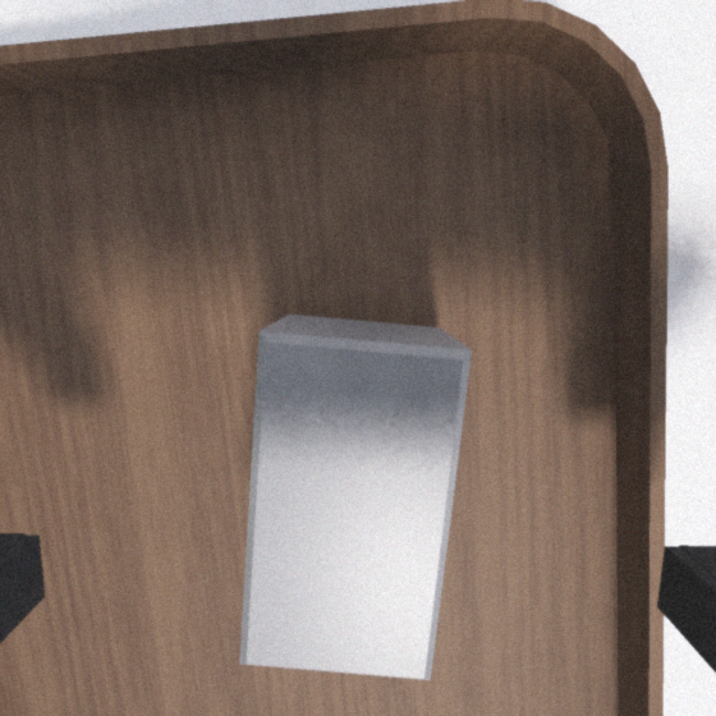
Depth order question: does the tray seen at (344, 214) come after the block seen at (350, 494) going away from the camera? Return a boolean.

true

Compute the norm of the vector from the block seen at (350, 494) to the tray seen at (344, 214). Give it in meters. Leave out the unit.

0.061

Need depth of the point at (51, 564) from the camera. Give it in meters. Leave out the unit.

0.128

How far is the point at (229, 327) located from the point at (109, 680)? Give it in meters. Leave out the unit.

0.096

